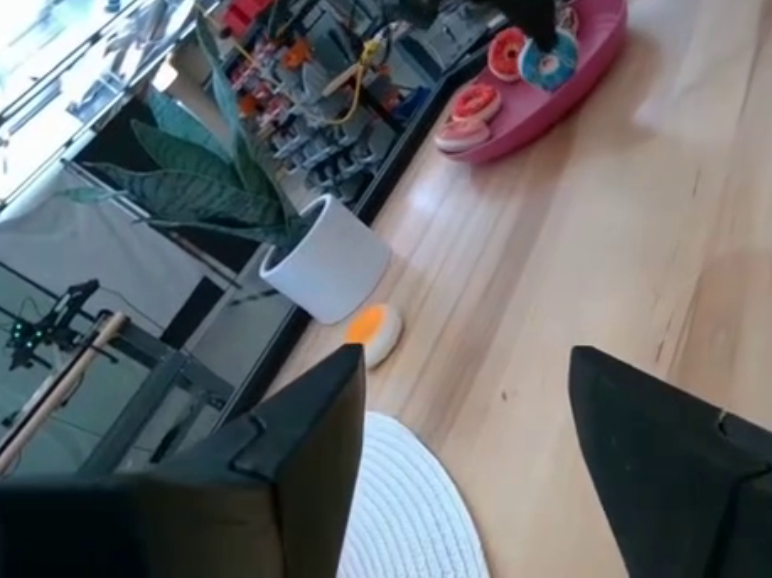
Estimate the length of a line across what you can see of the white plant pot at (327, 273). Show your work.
Physical size ≈ 8.9 cm
Edges: (295, 301), (361, 222)
Size in pixels = sqrt((361 - 295)^2 + (301 - 222)^2) = 103 px
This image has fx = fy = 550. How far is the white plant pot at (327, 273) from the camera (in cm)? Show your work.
Distance = focal length * physical size / size in pixels = 550 * 8.9 / 103 = 47.5 cm
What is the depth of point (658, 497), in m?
0.074
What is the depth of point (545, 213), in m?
0.349
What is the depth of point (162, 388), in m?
2.425
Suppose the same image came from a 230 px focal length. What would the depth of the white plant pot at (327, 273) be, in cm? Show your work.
Distance = focal length * physical size / size in pixels = 230 * 8.9 / 103 = 19.9 cm
